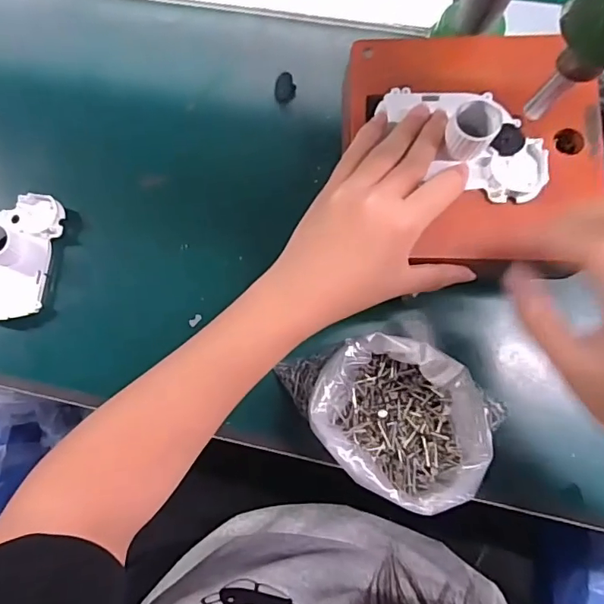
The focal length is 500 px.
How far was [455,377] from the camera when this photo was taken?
13.33 inches

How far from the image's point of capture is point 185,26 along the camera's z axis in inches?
16.54

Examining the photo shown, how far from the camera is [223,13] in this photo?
428 mm

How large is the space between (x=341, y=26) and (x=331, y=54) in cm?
2.9

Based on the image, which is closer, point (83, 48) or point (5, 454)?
point (83, 48)

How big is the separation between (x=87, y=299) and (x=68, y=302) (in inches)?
0.60

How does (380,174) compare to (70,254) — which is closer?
(380,174)

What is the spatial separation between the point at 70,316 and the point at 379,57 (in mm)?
288

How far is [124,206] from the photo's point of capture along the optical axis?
0.39 meters

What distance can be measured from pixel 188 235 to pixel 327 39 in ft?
0.65

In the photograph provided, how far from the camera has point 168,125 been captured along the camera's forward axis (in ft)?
1.33

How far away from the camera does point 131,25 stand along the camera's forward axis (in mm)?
420

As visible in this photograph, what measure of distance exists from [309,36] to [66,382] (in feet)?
1.12

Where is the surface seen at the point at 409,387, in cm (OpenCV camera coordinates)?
(6.9, 5.8, 35.1)

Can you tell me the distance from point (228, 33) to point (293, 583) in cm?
42.1

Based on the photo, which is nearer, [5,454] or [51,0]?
[51,0]

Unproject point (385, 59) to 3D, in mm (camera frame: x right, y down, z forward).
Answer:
(50, -158, 348)

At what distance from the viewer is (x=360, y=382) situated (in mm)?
344

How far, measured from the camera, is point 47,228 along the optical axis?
0.37m

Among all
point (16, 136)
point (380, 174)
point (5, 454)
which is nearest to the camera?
point (380, 174)

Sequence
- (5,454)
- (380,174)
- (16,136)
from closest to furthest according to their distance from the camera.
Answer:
(380,174) < (16,136) < (5,454)

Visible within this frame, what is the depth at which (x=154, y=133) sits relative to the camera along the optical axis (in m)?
0.40

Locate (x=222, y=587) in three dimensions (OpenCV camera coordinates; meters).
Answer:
(-0.048, 0.169, 0.281)
